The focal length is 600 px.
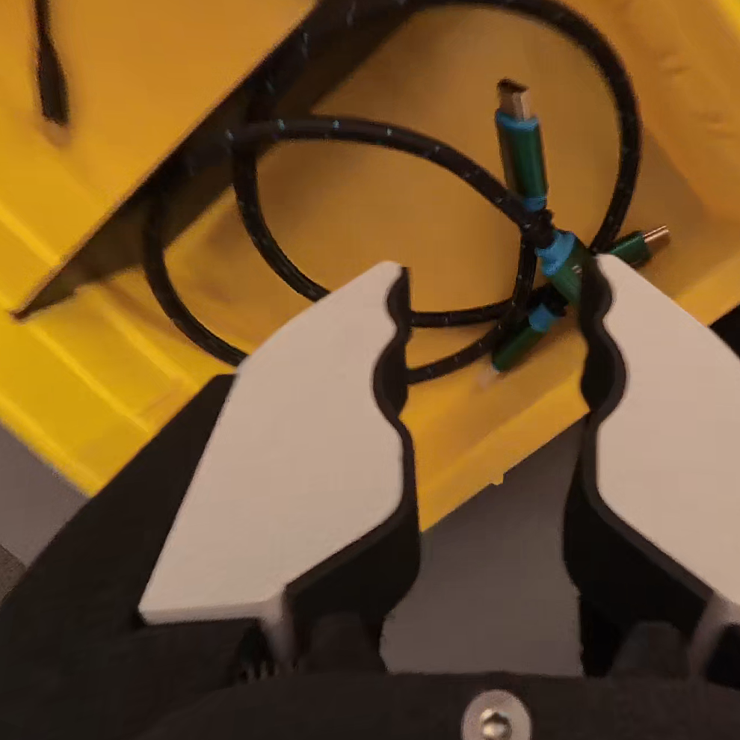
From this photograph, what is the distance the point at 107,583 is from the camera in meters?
0.074

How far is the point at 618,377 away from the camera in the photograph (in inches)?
3.46

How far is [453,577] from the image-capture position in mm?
315

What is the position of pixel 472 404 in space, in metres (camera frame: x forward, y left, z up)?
(0.258, -0.045, -0.014)

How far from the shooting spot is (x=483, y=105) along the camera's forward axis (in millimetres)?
219

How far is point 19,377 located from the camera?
7.84 inches

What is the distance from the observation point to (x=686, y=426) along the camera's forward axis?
78 mm

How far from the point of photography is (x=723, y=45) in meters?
0.121

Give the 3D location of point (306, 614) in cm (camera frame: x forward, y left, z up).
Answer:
(7.0, 0.6, -2.5)

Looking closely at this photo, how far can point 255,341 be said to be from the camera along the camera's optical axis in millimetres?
276

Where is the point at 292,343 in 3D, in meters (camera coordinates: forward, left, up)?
(0.104, 0.012, 0.005)

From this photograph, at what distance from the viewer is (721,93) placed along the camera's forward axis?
13.7 cm
